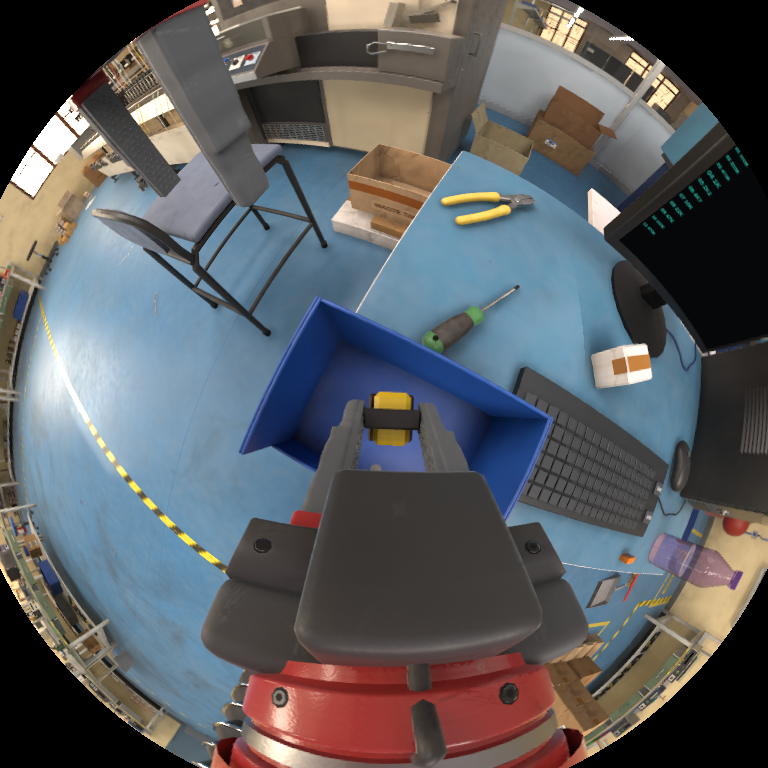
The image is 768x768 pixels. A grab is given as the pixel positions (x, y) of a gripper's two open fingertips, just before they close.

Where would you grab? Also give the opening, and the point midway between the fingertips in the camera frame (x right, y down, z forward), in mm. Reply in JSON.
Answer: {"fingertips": [[619, 341], [627, 391]], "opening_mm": 71, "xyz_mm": [334, -25, 246]}

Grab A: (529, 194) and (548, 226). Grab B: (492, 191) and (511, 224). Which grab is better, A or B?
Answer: B

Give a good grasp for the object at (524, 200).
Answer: [[481, 189], [509, 226]]

